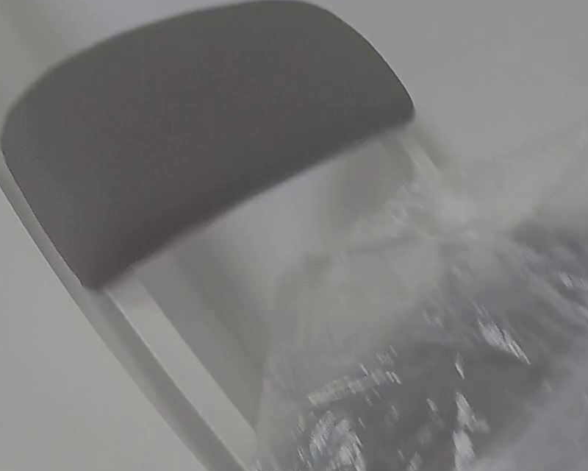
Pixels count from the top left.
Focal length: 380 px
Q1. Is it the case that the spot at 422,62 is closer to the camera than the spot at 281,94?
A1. no

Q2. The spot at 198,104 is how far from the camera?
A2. 30.7 centimetres

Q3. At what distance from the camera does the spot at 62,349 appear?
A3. 25.9 centimetres

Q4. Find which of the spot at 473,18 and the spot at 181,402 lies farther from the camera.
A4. the spot at 473,18

